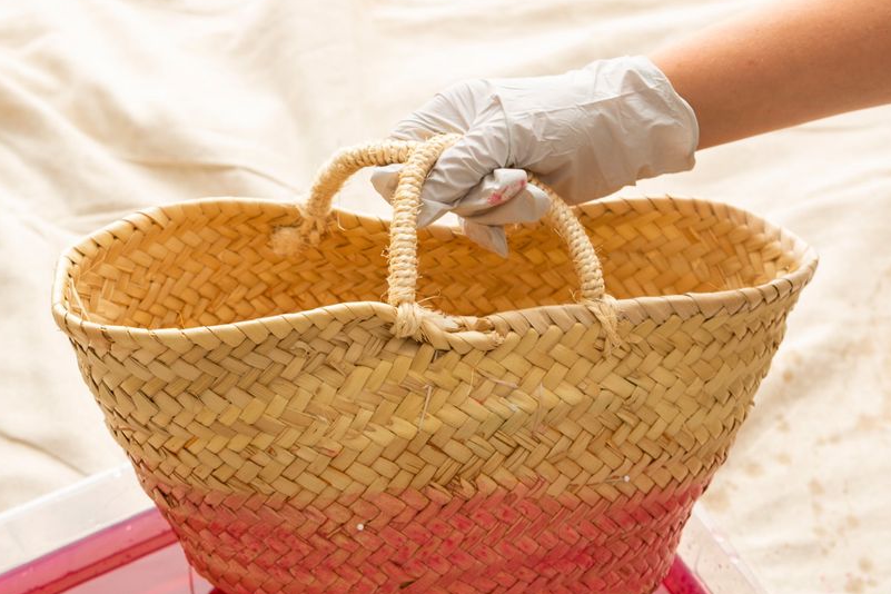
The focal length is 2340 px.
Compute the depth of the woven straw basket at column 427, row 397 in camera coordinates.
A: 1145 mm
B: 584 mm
A: 1145 mm
